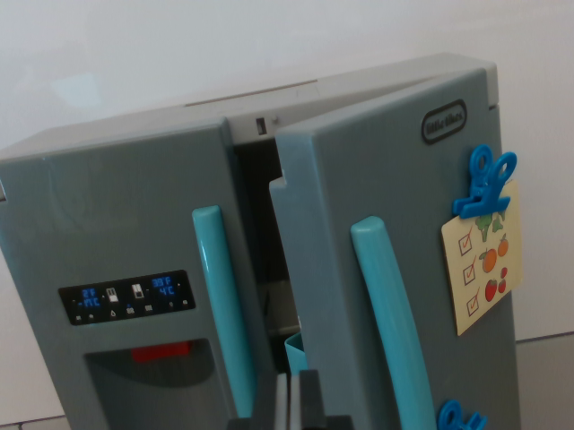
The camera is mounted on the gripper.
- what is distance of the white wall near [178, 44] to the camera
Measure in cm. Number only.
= 57
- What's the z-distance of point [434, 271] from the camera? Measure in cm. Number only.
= 32
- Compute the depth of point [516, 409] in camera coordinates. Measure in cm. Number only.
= 41
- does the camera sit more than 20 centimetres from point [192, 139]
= Yes.
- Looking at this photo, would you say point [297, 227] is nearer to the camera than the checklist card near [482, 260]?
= Yes.
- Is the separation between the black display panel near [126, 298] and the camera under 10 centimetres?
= No.
